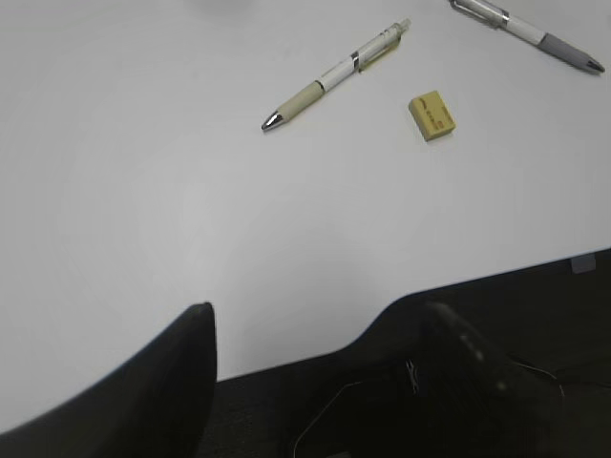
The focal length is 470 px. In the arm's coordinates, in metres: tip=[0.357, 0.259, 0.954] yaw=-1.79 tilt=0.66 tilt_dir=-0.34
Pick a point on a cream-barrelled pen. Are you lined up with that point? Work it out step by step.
Cream-barrelled pen: at (389, 38)
Spot straight below the gripper: (284, 348)
Offset right in the image ≈ 0.075 m
Offset up in the image ≈ 0.228 m
Image right, in the arm's axes = (cos(yaw), sin(yaw)) = (cos(-1.79), sin(-1.79)) = (-0.217, -0.976)
Image up, in the arm's axes = (-sin(yaw), cos(yaw)) = (0.976, -0.217)
Move = offset right × image right + offset up × image up = 0.075 × (-0.217, -0.976) + 0.228 × (0.976, -0.217) = (0.206, -0.123) m
Goal = tip + move = (0.357, 0.259) + (0.206, -0.123) = (0.563, 0.136) m
Length of the move = √(0.206² + (-0.123)²) = 0.240 m
Lined up (within 0.02 m)? 0.240 ≥ 0.02, so no
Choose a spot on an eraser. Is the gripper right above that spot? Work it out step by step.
Eraser: at (431, 114)
Spot straight below the gripper: (284, 348)
Offset right in the image ≈ 0.103 m
Offset up in the image ≈ 0.163 m
Image right, in the arm's axes = (cos(yaw), sin(yaw)) = (cos(-1.79), sin(-1.79)) = (-0.217, -0.976)
Image up, in the arm's axes = (-sin(yaw), cos(yaw)) = (0.976, -0.217)
Move = offset right × image right + offset up × image up = 0.103 × (-0.217, -0.976) + 0.163 × (0.976, -0.217) = (0.137, -0.136) m
Goal = tip + move = (0.357, 0.259) + (0.137, -0.136) = (0.494, 0.123) m
Length of the move = √(0.137² + (-0.136)²) = 0.193 m
Lined up (within 0.02 m)? 0.193 ≥ 0.02, so no
